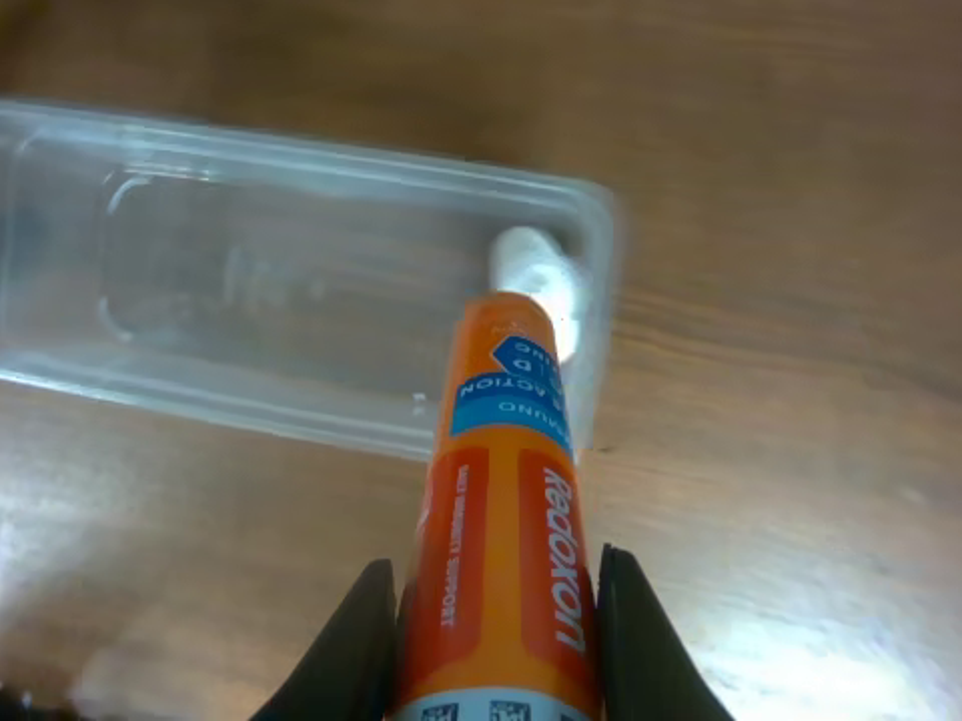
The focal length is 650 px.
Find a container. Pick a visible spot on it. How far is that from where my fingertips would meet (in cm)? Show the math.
Where the fingertips would meet: at (457, 597), depth ≈ 9.5 cm
Container: at (227, 277), depth ≈ 40.1 cm
Ahead = object depth − fingertip depth = 40.1 − 9.5 = 30.6 cm
Right of the fingertips ≈ -14.3 cm
Down from the fingertips ≈ -8.5 cm
Distance = √(ahead² + right² + down²) = √(30.6² + (-14.3)² + (-8.5)²) = 34.8 cm
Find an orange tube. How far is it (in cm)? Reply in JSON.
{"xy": [498, 653], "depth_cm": 6.8}
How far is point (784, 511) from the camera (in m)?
0.38
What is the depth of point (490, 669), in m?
0.07
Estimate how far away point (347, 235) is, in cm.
39.1
